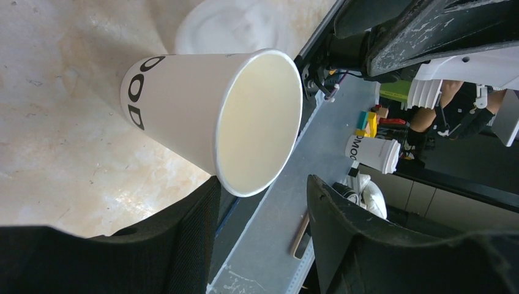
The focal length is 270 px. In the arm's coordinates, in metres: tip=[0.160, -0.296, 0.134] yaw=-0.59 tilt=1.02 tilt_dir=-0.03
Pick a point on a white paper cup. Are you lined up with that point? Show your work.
White paper cup: pixel (213, 103)
Going straight down, the gripper lands at: (226, 167)
Offset right in the image ~ -0.018 m
Offset up in the image ~ 0.045 m
Image right, in the arm's axes = (cos(yaw), sin(yaw)) = (cos(-0.59), sin(-0.59)) = (0.831, -0.556)
Image up, in the arm's axes = (-sin(yaw), cos(yaw)) = (0.556, 0.831)
Move = offset right * image right + offset up * image up = -0.018 * (0.831, -0.556) + 0.045 * (0.556, 0.831) = (0.010, 0.047) m
Target = tip + move = (0.160, -0.296) + (0.010, 0.047) = (0.170, -0.249) m
Length of the move = sqrt(0.010**2 + 0.047**2) = 0.048 m
Lined up (within 0.02 m)? 0.048 >= 0.02, so no
